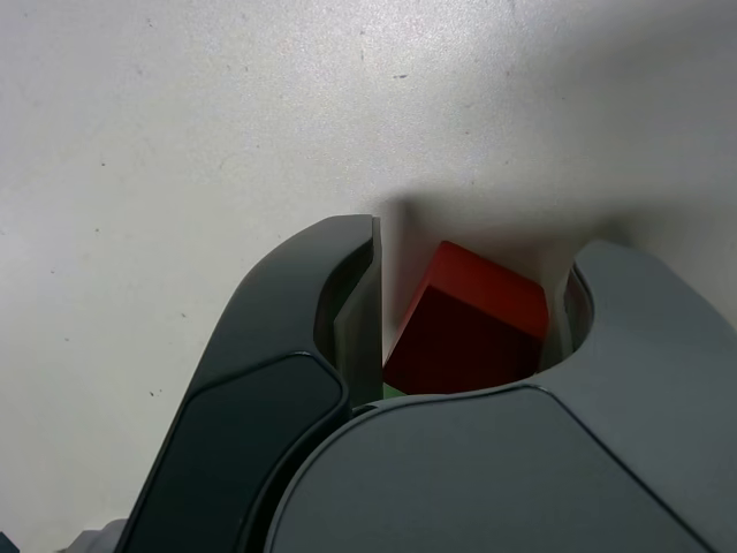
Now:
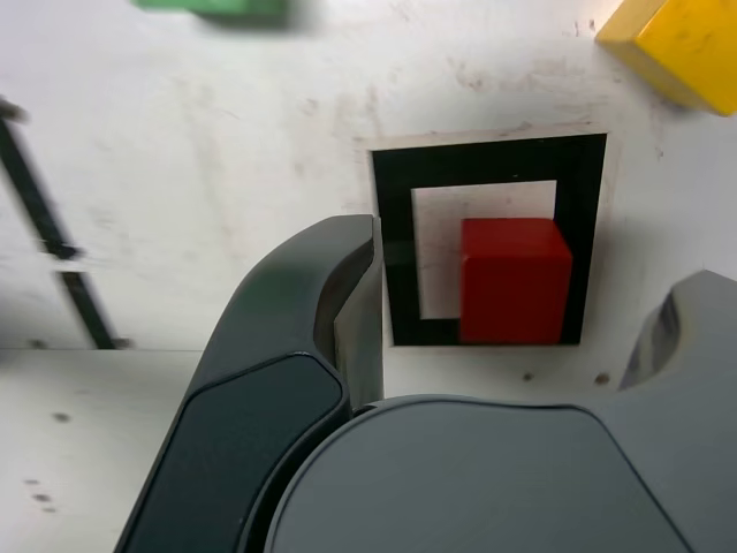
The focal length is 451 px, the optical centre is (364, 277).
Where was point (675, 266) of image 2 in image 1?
out of view
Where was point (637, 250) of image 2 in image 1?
out of view
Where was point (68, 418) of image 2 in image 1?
out of view
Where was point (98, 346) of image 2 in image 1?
out of view
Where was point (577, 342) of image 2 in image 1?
out of view
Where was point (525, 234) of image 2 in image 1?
moved
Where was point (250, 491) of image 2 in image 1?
on the gripper
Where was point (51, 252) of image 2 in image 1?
out of view
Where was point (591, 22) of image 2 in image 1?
out of view
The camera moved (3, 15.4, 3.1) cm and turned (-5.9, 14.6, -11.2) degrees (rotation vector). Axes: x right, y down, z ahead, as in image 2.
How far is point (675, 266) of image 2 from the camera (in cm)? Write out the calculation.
In image 1: out of view, so can't triangulate
Estimated depth ≈ 20.3 cm
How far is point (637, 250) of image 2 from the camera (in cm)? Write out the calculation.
In image 1: out of view, so can't triangulate
Estimated depth ≈ 20.2 cm
